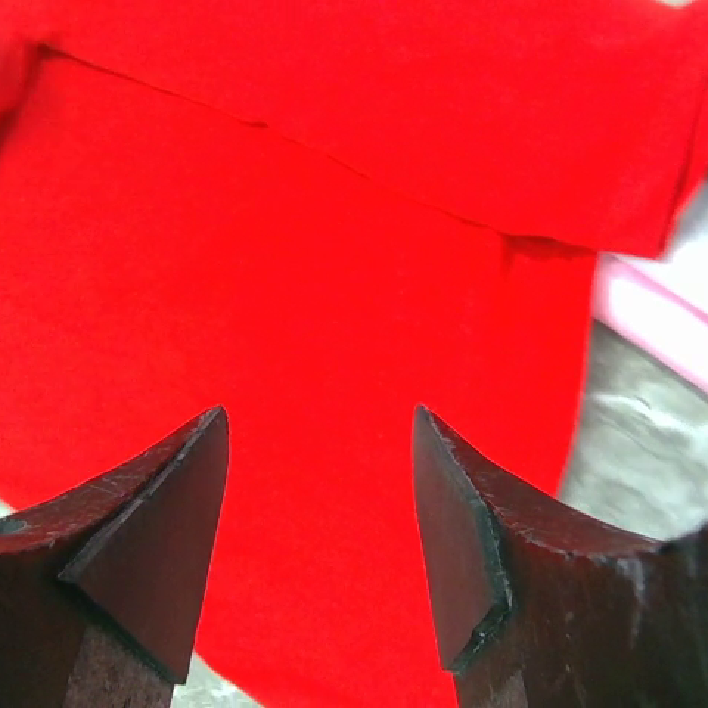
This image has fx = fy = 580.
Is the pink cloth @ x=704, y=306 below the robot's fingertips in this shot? no
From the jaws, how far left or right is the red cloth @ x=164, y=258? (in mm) left: 89mm
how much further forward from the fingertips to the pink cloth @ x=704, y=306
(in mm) 61mm
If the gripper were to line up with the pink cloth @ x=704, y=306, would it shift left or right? right
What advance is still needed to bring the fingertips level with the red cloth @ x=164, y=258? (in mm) 155mm
